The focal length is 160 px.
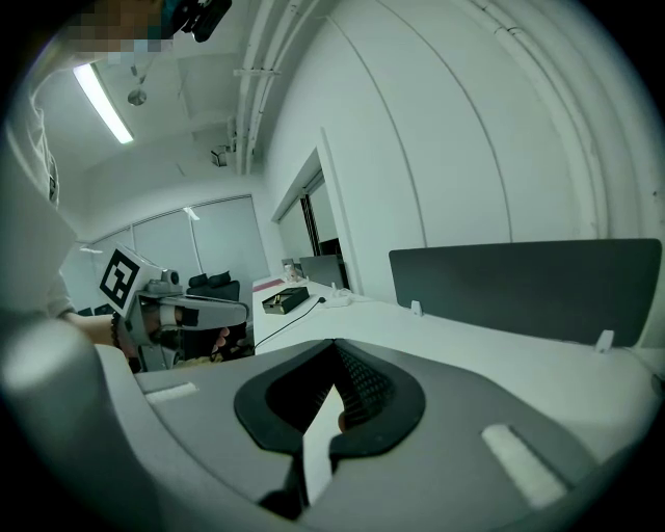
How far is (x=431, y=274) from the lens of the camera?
0.457 m

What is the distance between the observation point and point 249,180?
105.38 inches

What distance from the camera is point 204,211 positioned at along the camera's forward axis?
2268 millimetres

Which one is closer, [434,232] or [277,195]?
[434,232]

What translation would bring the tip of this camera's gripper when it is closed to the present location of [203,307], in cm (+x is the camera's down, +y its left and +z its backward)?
(-0.4, 13.8, -3.4)

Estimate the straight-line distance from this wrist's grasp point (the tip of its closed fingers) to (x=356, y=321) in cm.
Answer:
56.9

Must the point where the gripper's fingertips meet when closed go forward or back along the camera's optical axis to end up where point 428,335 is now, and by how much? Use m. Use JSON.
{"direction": "forward", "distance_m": 0.314}

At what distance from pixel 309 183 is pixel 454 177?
4.710ft

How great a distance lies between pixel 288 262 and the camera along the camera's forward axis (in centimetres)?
222.6

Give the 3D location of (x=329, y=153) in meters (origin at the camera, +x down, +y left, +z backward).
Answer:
(-0.711, 0.025, -0.893)

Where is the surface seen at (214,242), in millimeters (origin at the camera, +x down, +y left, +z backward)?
(-360, 2116, -2378)

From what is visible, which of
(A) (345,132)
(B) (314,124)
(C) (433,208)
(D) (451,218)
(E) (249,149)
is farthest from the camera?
(E) (249,149)

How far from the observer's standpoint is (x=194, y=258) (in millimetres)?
2199

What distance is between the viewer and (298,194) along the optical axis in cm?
180.0

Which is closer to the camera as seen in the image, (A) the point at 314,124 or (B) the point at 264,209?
(A) the point at 314,124

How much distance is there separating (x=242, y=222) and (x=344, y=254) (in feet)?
8.199

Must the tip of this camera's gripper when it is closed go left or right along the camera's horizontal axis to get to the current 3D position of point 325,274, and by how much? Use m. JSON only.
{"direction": "left", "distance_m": 0.055}

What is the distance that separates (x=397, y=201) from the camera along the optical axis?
0.621 m

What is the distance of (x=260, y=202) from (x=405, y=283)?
121.44 inches

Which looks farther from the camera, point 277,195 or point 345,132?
point 277,195

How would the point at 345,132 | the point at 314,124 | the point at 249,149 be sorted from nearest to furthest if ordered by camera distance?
the point at 345,132
the point at 314,124
the point at 249,149

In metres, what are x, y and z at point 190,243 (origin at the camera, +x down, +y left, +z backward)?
(-0.336, 2.494, -2.159)

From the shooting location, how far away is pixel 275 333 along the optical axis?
673 millimetres

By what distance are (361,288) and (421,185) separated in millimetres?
689

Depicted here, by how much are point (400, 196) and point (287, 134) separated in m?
1.540

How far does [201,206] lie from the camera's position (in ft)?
7.330

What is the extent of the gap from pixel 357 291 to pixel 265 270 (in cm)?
235.5
